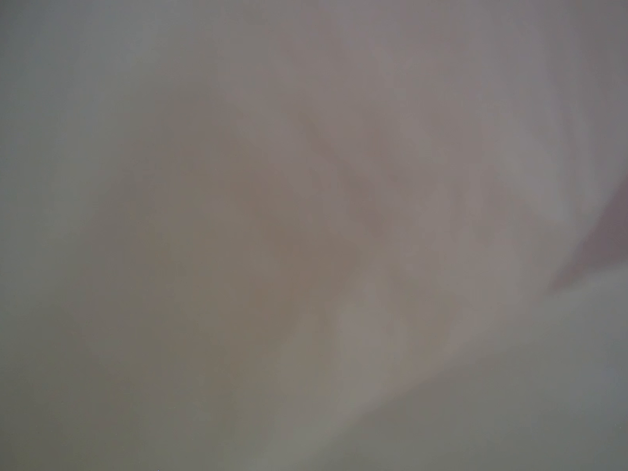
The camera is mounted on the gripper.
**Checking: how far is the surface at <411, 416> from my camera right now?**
126 mm

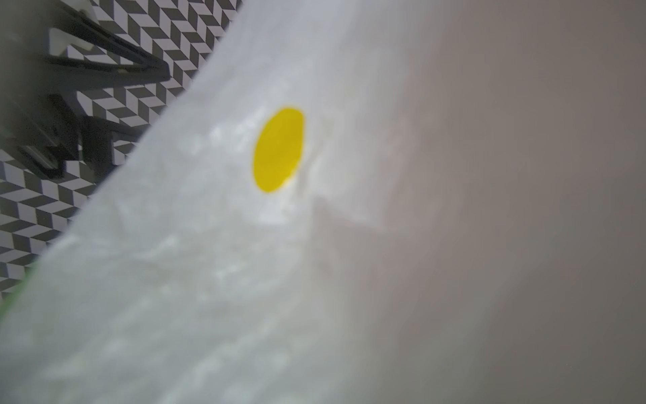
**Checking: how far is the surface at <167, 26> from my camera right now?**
535 mm

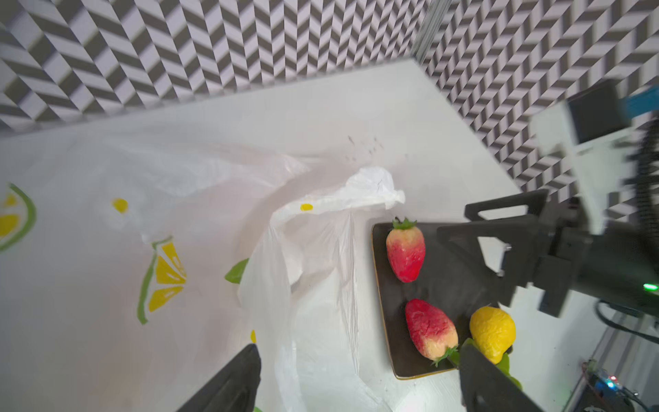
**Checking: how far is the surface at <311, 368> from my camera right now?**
286 mm

